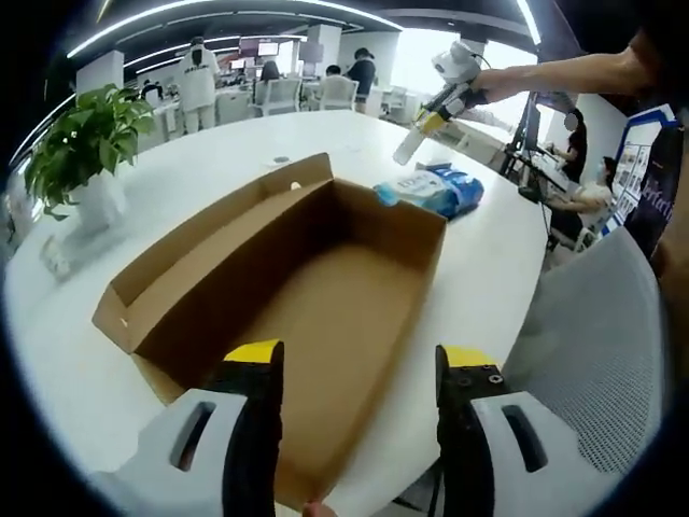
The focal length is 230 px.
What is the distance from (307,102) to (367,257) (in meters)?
3.482

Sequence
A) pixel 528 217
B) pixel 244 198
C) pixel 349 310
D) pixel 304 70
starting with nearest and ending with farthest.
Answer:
pixel 349 310
pixel 244 198
pixel 528 217
pixel 304 70

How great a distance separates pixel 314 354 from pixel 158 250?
9.30 inches

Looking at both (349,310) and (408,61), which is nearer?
(349,310)

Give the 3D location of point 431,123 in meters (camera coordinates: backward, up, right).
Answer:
(-0.343, 0.224, 0.136)

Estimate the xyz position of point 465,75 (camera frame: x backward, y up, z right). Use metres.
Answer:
(-0.271, 0.299, 0.191)

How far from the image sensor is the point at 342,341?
0.714 ft

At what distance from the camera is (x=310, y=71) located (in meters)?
2.908

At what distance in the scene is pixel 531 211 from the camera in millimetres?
546

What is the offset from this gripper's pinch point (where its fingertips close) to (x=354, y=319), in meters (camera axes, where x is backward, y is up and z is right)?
(-0.114, -0.024, 0.003)

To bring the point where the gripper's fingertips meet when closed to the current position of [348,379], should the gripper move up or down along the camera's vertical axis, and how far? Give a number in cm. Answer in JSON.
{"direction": "down", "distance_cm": 7.1}

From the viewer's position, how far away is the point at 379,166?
0.550m

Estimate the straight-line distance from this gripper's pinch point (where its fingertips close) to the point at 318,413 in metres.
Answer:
0.104

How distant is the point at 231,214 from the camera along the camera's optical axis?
312mm

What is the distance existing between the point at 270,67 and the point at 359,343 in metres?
2.973

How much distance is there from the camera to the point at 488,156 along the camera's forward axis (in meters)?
1.899

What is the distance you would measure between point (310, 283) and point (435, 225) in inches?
6.34

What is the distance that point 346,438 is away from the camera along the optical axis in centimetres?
14.7

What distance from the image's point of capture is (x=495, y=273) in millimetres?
326

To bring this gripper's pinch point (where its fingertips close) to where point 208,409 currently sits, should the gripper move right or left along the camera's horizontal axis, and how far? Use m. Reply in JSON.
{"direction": "left", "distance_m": 0.046}

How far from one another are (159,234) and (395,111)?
492.6 cm

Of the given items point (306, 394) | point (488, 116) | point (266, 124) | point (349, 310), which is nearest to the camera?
point (306, 394)

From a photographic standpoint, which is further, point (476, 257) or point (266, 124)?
point (266, 124)

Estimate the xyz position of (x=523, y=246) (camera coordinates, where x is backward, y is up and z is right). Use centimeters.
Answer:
(-40.0, 0.9, 37.0)

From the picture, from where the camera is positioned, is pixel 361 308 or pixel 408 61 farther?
pixel 408 61

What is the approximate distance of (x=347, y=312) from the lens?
24.3cm

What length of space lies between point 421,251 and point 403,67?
5.693 m
